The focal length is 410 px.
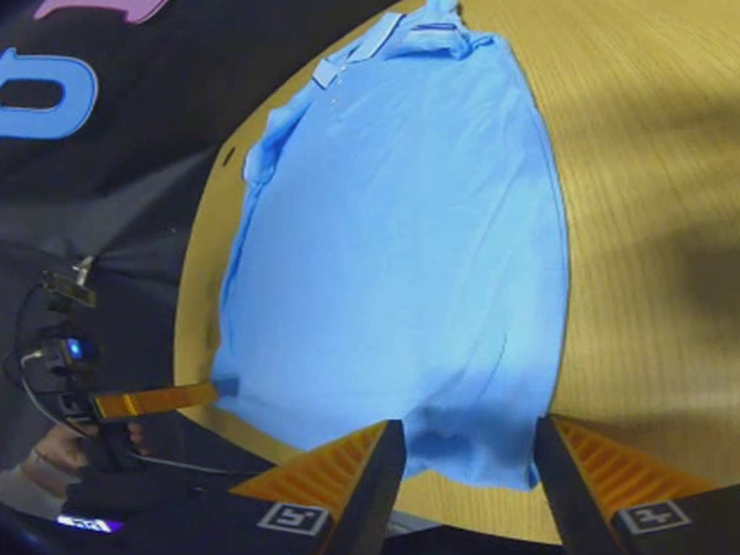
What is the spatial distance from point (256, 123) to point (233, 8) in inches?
11.41

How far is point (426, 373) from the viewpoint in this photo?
0.22 meters

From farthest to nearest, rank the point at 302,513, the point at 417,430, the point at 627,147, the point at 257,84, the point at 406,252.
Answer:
the point at 257,84 → the point at 406,252 → the point at 417,430 → the point at 627,147 → the point at 302,513

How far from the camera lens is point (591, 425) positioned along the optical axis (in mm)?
141

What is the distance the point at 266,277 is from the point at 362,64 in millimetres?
282

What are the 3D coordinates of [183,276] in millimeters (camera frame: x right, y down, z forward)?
(-463, -1, 905)

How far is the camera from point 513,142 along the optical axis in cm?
20.8

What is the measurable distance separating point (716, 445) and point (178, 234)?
1.12 m

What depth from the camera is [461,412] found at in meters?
0.19

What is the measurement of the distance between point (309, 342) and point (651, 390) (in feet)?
0.85

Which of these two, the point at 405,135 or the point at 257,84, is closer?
the point at 405,135

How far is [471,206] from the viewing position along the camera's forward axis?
0.22 metres

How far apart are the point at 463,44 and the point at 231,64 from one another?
569 mm

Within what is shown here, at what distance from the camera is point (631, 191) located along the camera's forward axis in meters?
0.15

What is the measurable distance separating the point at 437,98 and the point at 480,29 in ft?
0.29

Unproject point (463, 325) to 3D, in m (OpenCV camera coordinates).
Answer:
(0.049, 0.029, 0.205)

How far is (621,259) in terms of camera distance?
0.491 ft

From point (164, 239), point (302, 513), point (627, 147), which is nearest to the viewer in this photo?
point (302, 513)

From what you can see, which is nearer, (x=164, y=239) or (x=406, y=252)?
(x=406, y=252)

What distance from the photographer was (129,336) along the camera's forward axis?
3.098ft

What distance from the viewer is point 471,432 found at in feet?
0.60

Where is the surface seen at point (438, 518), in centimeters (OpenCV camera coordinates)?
(3.1, 16.1, 19.3)

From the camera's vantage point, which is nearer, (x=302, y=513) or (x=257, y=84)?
(x=302, y=513)
